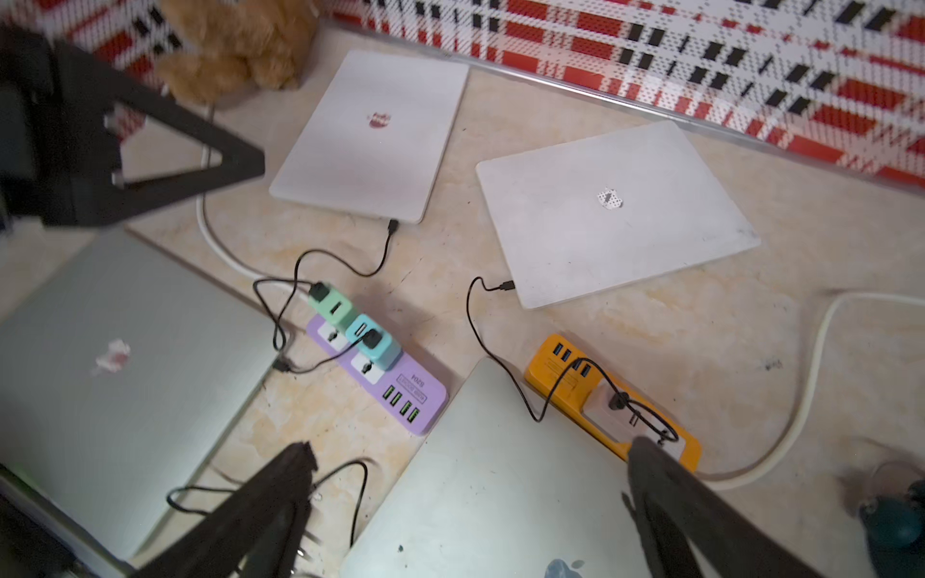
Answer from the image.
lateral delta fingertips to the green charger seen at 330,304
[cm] 12.5 centimetres to the left, roughly.
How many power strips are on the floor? There are two power strips on the floor.
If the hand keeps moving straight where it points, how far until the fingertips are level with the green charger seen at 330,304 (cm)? It's 19.3 centimetres.
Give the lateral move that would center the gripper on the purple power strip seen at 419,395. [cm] Best guess: 4.5 centimetres to the left.
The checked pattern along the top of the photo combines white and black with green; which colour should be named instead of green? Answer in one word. Red
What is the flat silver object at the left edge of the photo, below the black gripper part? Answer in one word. Laptop
